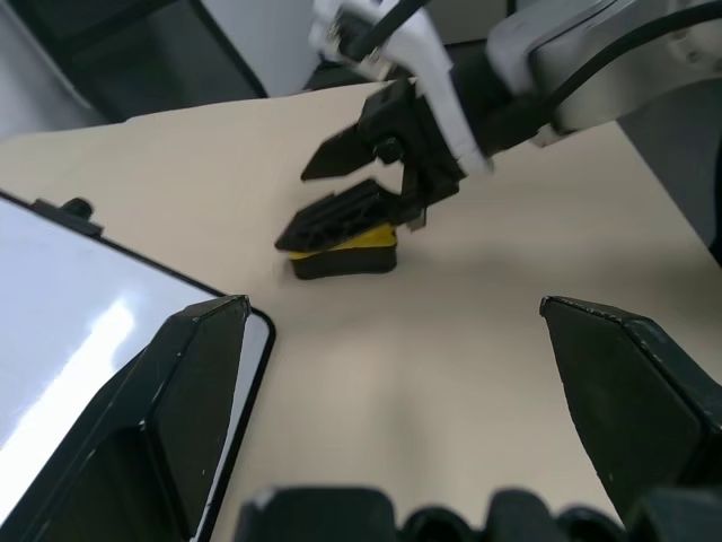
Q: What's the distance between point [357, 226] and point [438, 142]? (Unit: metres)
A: 0.067
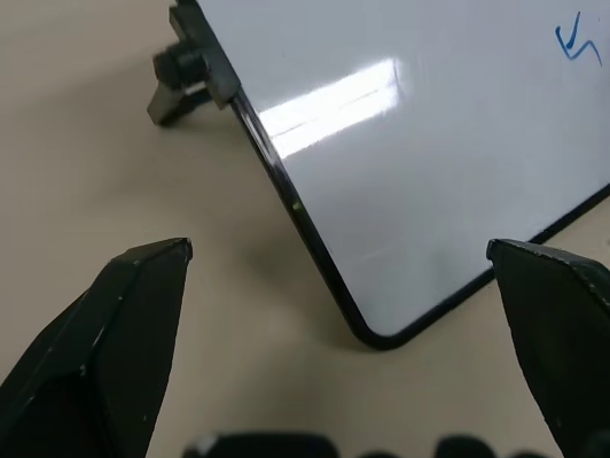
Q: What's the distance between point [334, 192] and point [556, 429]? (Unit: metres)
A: 0.081
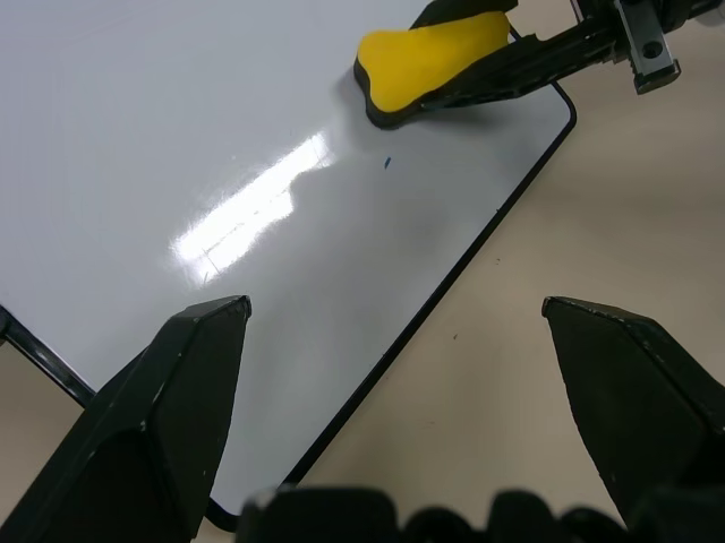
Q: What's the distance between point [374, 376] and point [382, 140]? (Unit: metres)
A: 0.100
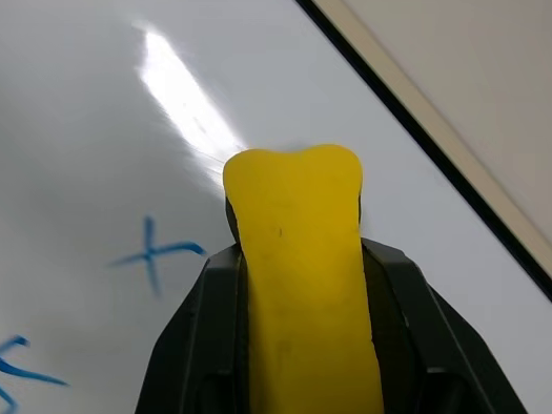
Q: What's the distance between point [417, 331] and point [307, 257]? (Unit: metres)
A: 0.028
